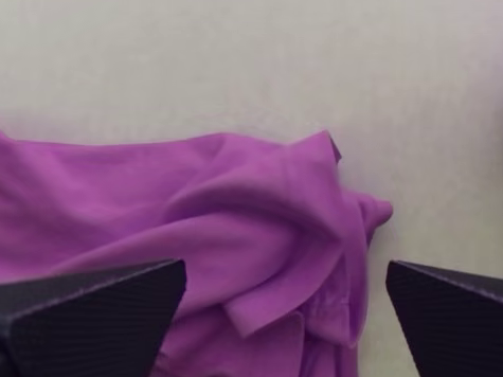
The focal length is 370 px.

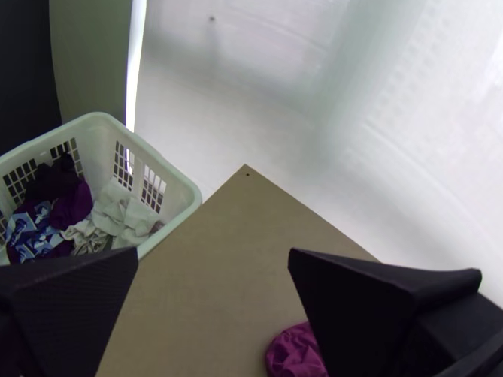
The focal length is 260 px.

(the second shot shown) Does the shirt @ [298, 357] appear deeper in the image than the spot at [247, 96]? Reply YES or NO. NO
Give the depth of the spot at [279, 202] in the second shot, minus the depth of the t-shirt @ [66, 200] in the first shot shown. 15 inches
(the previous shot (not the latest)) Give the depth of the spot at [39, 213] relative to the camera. 7 inches
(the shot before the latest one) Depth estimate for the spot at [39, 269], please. 7 inches
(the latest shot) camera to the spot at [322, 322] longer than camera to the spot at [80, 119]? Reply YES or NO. NO
